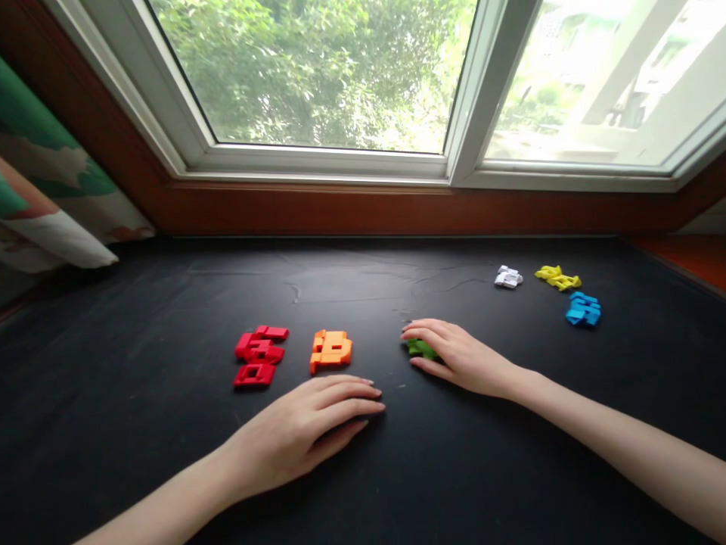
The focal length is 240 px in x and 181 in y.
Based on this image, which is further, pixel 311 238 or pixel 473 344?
pixel 311 238

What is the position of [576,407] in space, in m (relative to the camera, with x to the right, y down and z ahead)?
(0.208, 0.176, 0.202)

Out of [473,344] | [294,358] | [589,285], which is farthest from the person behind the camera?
[589,285]

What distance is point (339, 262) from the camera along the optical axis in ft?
1.579

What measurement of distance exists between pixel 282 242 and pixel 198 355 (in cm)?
31.8

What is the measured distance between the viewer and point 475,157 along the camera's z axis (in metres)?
0.416

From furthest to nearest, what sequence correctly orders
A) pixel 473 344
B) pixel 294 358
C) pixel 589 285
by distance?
pixel 589 285 → pixel 294 358 → pixel 473 344

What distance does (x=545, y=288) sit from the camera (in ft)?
1.335

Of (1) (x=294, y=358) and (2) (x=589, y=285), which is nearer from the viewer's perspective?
(1) (x=294, y=358)

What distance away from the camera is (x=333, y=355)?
0.995 ft

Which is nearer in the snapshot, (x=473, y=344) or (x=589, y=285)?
(x=473, y=344)

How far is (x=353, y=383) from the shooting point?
0.250 metres

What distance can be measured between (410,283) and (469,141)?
13.89 inches

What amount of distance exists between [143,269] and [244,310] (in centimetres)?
24.3

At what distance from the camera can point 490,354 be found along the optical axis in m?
0.260

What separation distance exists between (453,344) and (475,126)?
46.5cm

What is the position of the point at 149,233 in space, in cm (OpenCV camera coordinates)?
(-40.8, -10.2, 52.7)

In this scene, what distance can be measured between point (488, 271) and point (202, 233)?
0.613m

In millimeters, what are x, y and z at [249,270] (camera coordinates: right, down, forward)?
(-204, -4, 469)

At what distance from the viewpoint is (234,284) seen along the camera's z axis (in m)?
0.437

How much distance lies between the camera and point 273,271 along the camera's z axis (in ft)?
1.521

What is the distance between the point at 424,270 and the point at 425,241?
14.9 cm

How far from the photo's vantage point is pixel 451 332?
288mm
